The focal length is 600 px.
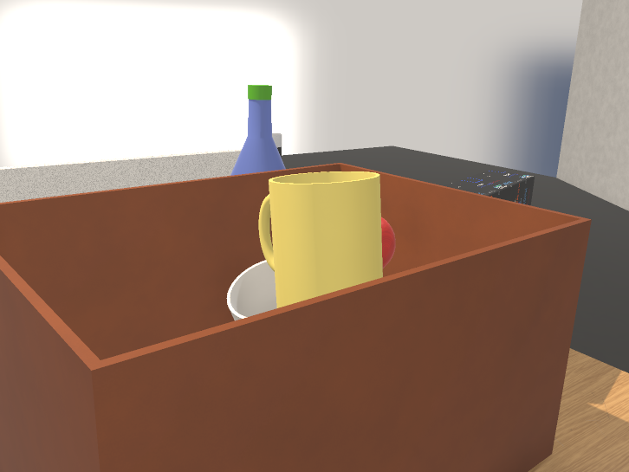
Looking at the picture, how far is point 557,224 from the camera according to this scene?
1.624 ft

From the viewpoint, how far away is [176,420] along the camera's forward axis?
0.862 ft

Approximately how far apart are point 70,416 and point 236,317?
282 mm

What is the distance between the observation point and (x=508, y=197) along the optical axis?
2.150ft

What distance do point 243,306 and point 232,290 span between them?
0.089 feet

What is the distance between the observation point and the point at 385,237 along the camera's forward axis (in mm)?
565

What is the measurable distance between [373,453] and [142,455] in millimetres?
159

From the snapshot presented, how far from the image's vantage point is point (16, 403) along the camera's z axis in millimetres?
359

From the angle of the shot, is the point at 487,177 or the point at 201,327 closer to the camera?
the point at 201,327

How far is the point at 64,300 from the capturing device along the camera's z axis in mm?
520

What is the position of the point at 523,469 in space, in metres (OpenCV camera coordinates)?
(0.179, 0.200, 0.511)

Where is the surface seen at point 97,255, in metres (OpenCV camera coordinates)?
(-0.192, 0.018, 0.529)

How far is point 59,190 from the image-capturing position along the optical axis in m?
0.982

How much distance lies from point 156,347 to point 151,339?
35.2 centimetres

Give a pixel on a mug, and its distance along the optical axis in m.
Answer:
(321,232), 0.442 m

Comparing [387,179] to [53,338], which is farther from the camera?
[387,179]

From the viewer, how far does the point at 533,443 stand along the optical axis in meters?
0.510

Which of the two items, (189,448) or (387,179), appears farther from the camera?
(387,179)
